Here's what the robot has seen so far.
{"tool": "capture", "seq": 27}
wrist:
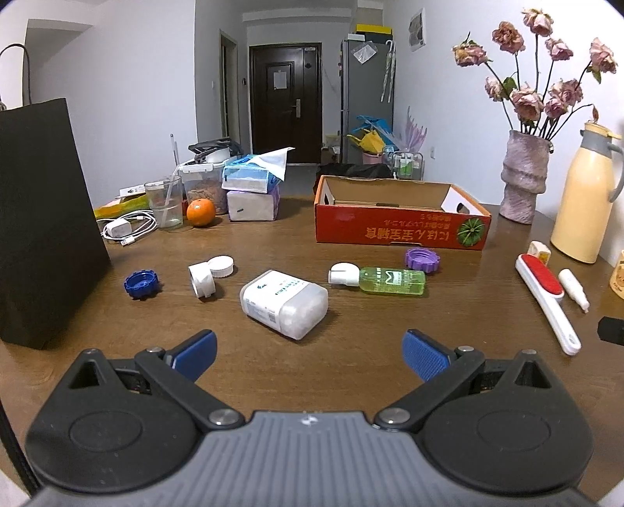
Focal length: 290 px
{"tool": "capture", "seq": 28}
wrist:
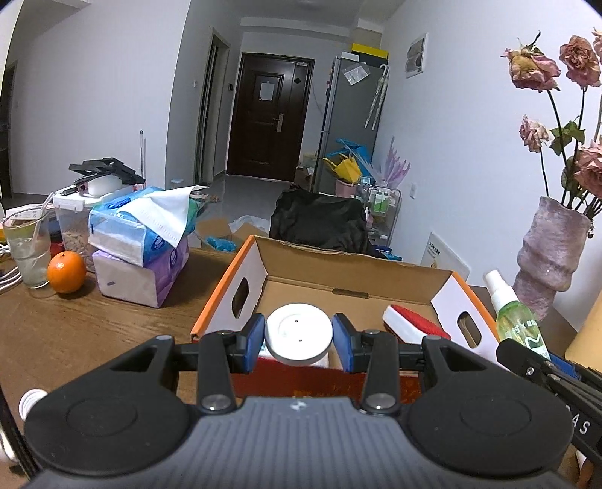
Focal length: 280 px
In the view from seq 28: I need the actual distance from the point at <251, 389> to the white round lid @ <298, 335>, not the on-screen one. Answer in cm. 13.6
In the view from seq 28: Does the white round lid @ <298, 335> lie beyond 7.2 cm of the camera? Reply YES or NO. YES
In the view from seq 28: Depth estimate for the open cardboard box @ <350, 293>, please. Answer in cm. 44.3
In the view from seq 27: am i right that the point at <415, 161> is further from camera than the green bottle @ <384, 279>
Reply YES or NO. YES
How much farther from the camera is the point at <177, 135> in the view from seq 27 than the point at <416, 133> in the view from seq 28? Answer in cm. 78.2
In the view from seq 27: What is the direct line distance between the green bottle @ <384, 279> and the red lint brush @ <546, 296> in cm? 26.4
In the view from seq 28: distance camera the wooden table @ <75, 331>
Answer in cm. 25.6
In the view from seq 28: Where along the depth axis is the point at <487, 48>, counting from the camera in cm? 84.5
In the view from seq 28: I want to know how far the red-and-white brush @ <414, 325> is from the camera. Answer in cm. 29.3
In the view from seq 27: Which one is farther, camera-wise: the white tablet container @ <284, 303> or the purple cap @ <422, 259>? purple cap
